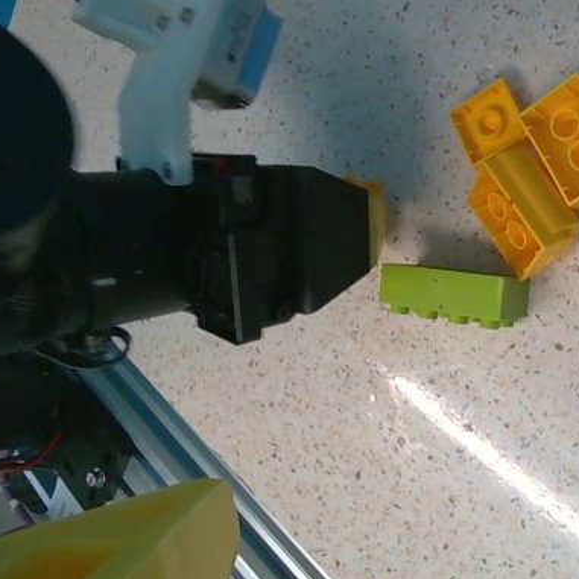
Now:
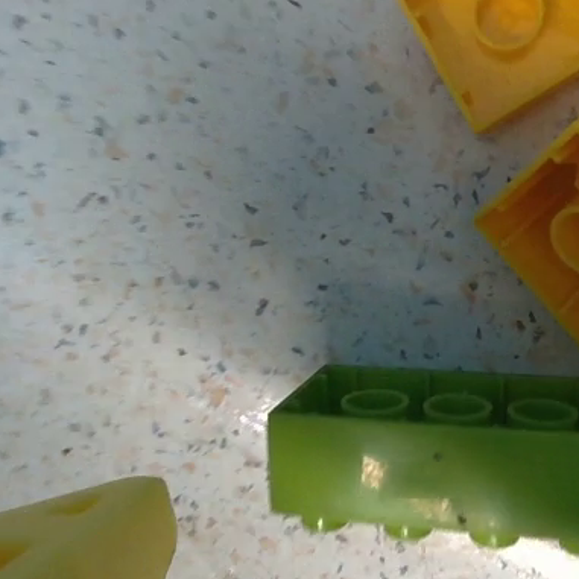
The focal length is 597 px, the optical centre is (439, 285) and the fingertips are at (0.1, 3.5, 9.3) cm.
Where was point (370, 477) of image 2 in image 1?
[414, 289]
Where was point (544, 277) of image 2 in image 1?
[488, 222]
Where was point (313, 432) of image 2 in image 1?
[396, 270]
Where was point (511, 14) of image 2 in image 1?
[492, 123]
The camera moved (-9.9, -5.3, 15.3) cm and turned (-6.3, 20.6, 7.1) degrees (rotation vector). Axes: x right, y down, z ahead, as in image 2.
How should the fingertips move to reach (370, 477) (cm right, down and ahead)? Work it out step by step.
In image 1: (414, 289)
Lens distortion: small
With the camera's turn undone = (414, 289) rotated by (6.3, -20.6, -7.1) degrees = (182, 238)
Disparity in y = 238 − 477 = -239 px
Pixels from centre = 238 − 285 = -47 px
Depth = (focal length × move down − pixels from centre × move ahead) ÷ disparity = (597 × (-5.3) − (-47) × 15.3) ÷ (-239) = (-3164.1 − (-719.1)) ÷ (-239) = -2445 ÷ (-239) = 10.2 cm
Right of the camera = (x − centre x) × depth ÷ focal length = (370 − 439) × 10.2 ÷ 597 = -1.2 cm
Down from the camera = (y − centre y) × depth ÷ focal length = (477 − 285) × 10.2 ÷ 597 = 3.3 cm
Offset = (right, down, depth) − fingertips = (-1.2, 3.3, 10.2) − (0.1, 3.5, 9.3) = (-1.3, -0.2, 0.9) cm
Would the fingertips close on that exact spot? maybe
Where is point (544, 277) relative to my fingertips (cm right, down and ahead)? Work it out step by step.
In image 1: (488, 222)
Lens distortion: small
With the camera's turn undone = (488, 222) rotated by (6.3, -20.6, -7.1) degrees = (255, 158)
Disparity in x = 255 − 544 = -289 px
Pixels from centre = 255 − 439 = -184 px
Depth = (focal length × move right − pixels from centre × move ahead) ÷ disparity = (597 × (-9.9) − (-184) × 15.3) ÷ (-289) = (-5910.3 − (-2815.2)) ÷ (-289) = -3095.1 ÷ (-289) = 10.7 cm
Right of the camera = (x − centre x) × depth ÷ focal length = (544 − 439) × 10.7 ÷ 597 = 1.9 cm
Down from the camera = (y − centre y) × depth ÷ focal length = (277 − 285) × 10.7 ÷ 597 = -0.1 cm
Offset = (right, down, depth) − fingertips = (1.9, -0.1, 10.7) − (0.1, 3.5, 9.3) = (1.8, -3.6, 1.4) cm
Would the fingertips close on that exact spot? no
